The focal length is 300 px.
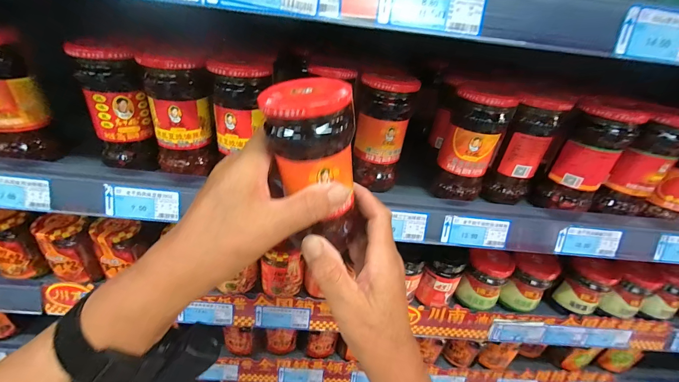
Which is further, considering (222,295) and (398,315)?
(222,295)

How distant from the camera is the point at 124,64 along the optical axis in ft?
0.99

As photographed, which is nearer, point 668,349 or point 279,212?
point 279,212

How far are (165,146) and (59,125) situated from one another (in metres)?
0.15

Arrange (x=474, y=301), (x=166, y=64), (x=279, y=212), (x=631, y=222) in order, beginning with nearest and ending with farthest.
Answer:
(x=279, y=212) → (x=166, y=64) → (x=631, y=222) → (x=474, y=301)

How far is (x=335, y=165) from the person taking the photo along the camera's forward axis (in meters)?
0.22

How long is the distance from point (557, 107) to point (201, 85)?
1.245 feet

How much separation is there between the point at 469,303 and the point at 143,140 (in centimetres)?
50.5

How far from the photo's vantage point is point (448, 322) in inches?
18.69

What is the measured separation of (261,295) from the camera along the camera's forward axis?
1.490ft

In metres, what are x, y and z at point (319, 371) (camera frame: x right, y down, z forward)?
(-0.037, 0.338, 0.558)

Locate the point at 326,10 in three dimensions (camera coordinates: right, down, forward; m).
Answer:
(-0.010, -0.139, 0.229)

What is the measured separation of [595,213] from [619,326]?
26.1cm

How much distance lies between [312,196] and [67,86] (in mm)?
346

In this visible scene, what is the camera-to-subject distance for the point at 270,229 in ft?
0.65

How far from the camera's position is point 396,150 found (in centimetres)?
35.2

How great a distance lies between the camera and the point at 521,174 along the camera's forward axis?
1.172 feet

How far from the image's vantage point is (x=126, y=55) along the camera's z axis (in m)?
0.29

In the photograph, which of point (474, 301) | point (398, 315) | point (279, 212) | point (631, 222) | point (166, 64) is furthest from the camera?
point (474, 301)

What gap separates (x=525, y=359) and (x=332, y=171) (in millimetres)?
647

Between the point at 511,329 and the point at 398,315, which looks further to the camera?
the point at 511,329

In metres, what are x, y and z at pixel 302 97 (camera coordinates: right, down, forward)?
(-0.025, -0.063, 0.202)

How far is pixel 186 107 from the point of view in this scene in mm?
310
